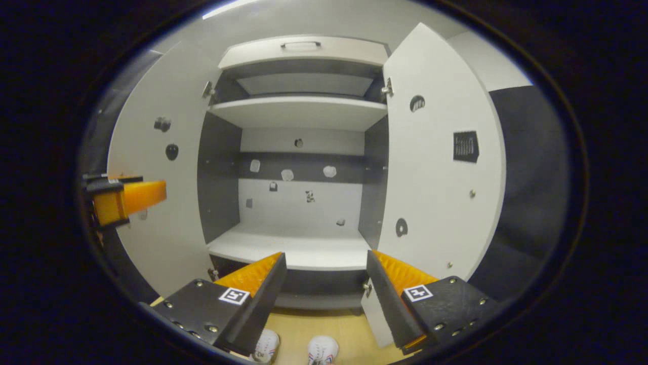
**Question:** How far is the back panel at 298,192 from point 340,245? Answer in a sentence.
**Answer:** Going straight from the back panel at 298,192 to point 340,245 covers 276 mm.

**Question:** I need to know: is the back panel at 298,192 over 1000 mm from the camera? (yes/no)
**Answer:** no

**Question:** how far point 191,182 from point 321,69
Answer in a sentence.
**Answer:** Point 191,182 and point 321,69 are 503 mm apart.

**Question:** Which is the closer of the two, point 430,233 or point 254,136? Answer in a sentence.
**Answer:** Between point 430,233 and point 254,136, the lens is nearest to point 430,233.

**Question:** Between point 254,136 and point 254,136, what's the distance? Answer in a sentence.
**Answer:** Measured point to point, point 254,136 and point 254,136 are 4 mm apart.

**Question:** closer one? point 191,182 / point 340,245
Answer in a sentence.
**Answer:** Looking at point 191,182 and point 340,245, the camera sits closer to point 191,182.

